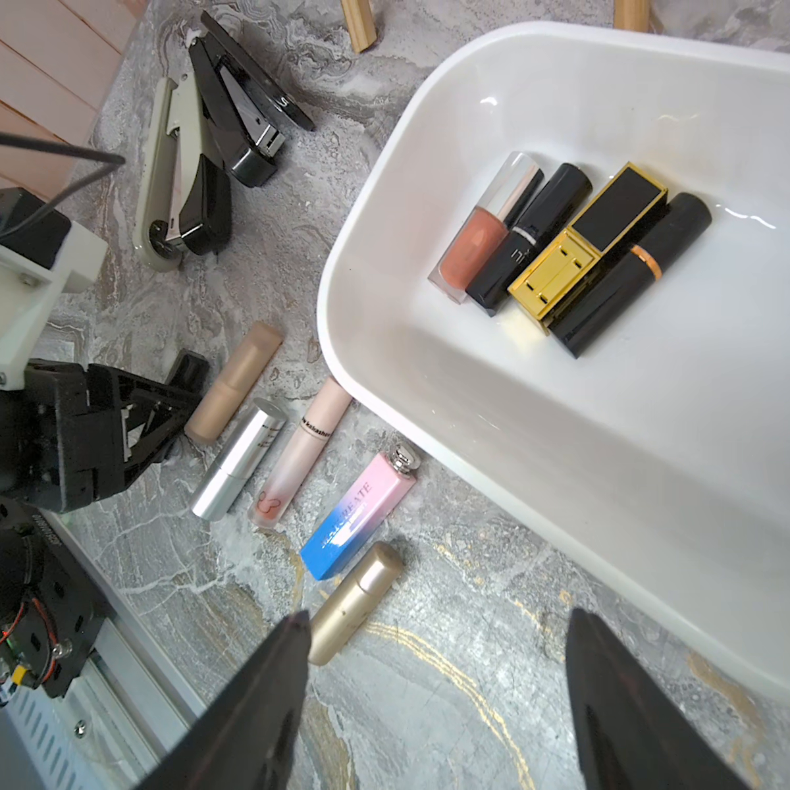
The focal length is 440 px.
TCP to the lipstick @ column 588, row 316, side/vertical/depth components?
right by 2.5 in; up by 1.1 in; forward by 5.0 in

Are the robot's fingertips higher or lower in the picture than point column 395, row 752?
higher

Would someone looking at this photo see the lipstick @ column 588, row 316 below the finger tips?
no

